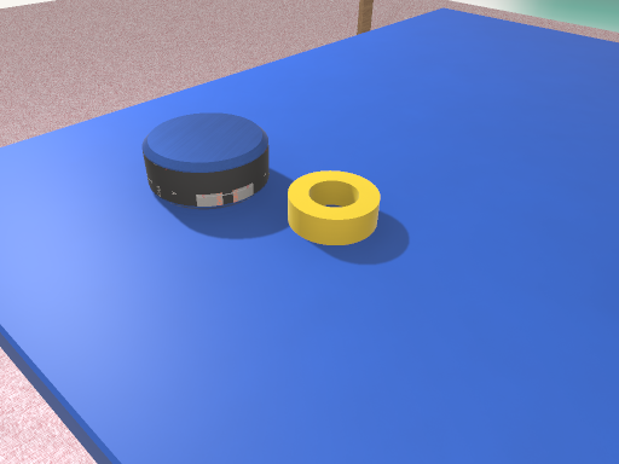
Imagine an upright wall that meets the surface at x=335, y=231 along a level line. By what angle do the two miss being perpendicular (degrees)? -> 90°
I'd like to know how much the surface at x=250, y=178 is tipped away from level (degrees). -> 90°
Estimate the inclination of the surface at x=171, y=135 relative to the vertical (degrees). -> 90°
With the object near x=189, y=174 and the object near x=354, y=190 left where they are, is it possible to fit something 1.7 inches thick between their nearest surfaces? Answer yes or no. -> no
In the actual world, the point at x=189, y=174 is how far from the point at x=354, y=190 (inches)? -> 4.1 inches
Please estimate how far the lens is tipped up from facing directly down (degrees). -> 54°
